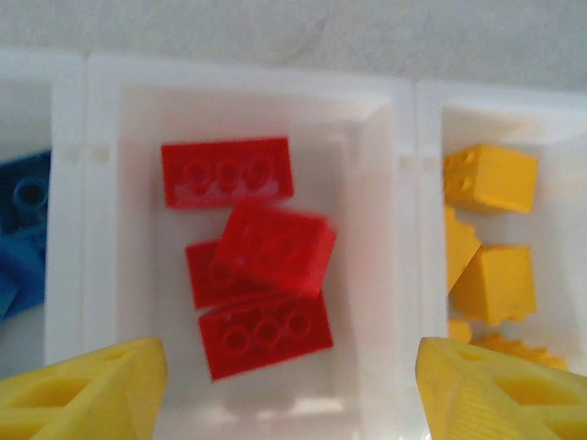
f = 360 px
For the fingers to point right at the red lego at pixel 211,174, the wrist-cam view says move up.
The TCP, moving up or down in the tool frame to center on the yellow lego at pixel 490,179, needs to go 0.007 m up.
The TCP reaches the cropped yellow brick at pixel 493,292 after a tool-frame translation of 0.112 m right, 0.048 m down and 0.090 m forward.
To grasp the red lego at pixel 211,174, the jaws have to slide left.
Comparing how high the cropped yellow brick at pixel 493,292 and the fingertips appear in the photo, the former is higher.
